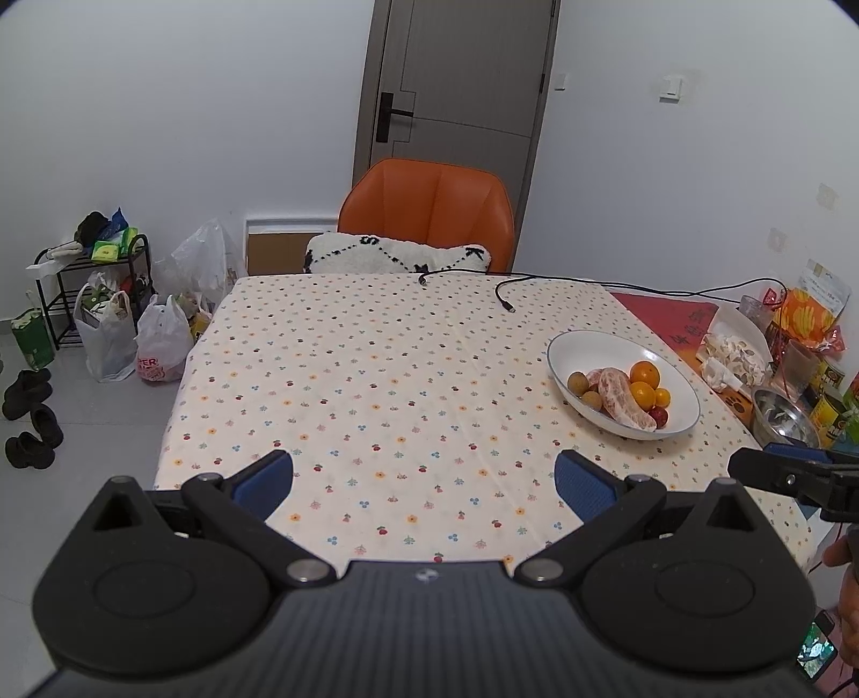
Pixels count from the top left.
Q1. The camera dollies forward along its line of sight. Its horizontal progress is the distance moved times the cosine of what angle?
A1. 32°.

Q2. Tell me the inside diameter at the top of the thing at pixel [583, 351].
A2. 8 inches.

